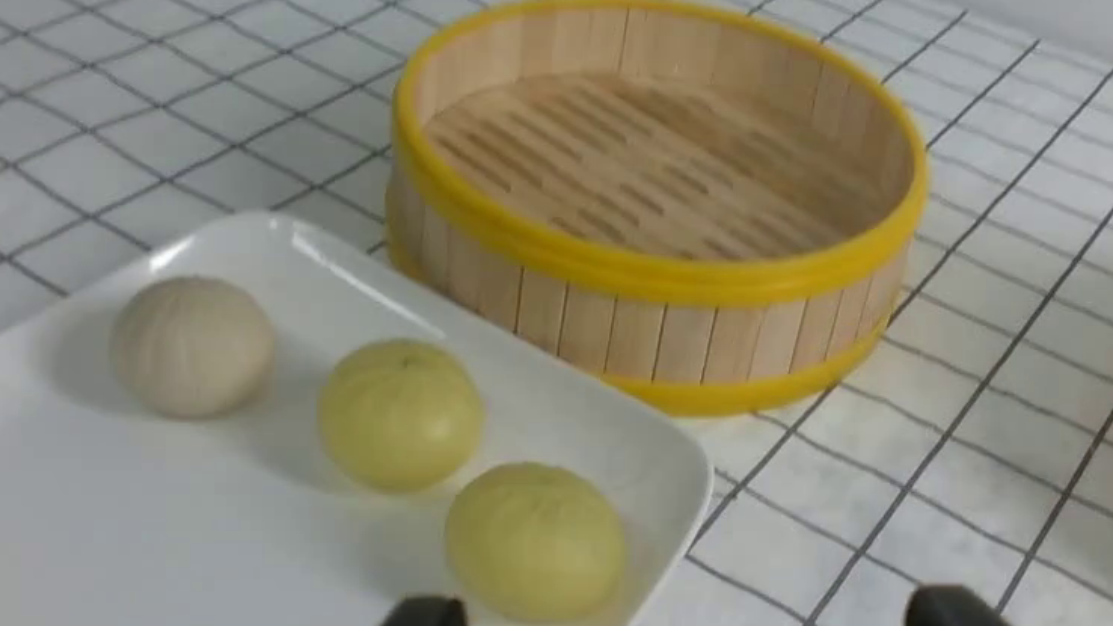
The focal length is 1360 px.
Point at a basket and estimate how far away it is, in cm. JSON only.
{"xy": [656, 190], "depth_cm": 57.8}
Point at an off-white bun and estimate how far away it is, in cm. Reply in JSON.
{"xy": [195, 338], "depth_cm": 46.4}
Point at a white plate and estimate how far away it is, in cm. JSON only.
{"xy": [61, 583], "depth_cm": 42.1}
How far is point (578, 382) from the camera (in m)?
0.49
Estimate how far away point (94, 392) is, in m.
0.48
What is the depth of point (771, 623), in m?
0.45
